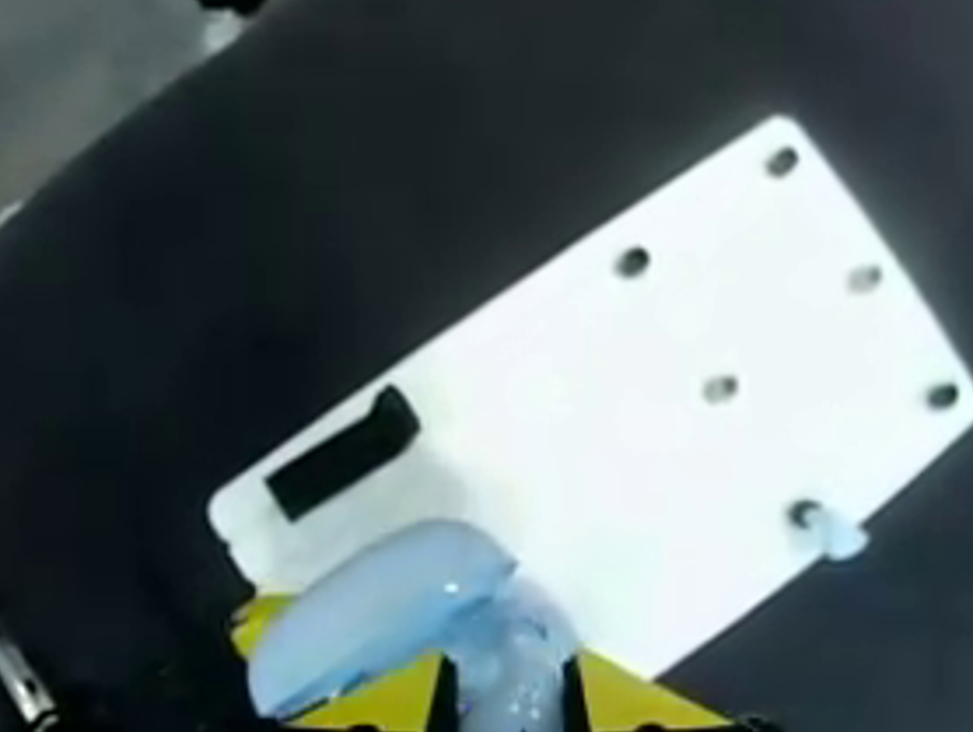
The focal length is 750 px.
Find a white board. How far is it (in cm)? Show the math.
Location: (624, 369)
Edge pixels: (491, 299), (716, 633)
Size in the image = sqrt((716 - 491)^2 + (633 - 299)^2) = 403 px
True size: about 15.9 cm
Distance from the camera = focal length * true size / size in the image = 750 * 15.9 / 403 = 29.6 cm
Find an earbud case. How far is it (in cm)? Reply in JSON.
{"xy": [376, 618], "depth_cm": 10.2}
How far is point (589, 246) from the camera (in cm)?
29.0
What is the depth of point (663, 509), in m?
0.281
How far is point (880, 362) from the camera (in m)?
0.286
